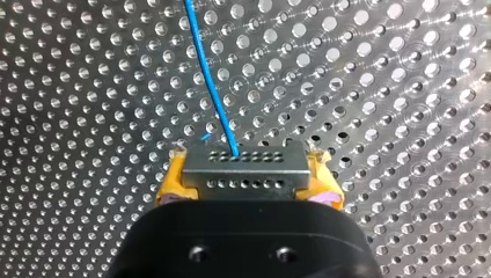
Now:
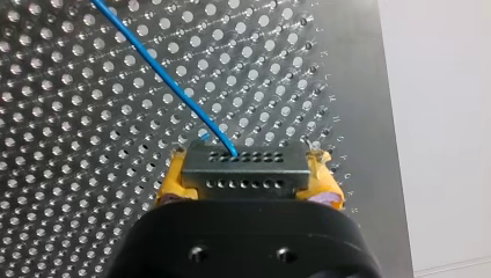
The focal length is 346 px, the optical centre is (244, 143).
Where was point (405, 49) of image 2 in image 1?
out of view
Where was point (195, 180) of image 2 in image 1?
moved
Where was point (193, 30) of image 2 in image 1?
out of view
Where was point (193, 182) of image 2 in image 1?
moved
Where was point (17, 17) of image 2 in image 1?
out of view
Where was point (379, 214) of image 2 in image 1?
out of view
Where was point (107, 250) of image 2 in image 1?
[405, 269]
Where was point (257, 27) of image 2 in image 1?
out of view
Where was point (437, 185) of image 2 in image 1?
out of view
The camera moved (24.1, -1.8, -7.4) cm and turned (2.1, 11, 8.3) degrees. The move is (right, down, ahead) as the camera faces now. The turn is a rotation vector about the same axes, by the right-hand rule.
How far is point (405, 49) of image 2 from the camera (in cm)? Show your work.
Match in image 1: out of view, so can't triangulate
Depth ~ 30.1 cm
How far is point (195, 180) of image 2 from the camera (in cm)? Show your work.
Match in image 1: it moved, so can't triangulate
Depth ~ 11.8 cm
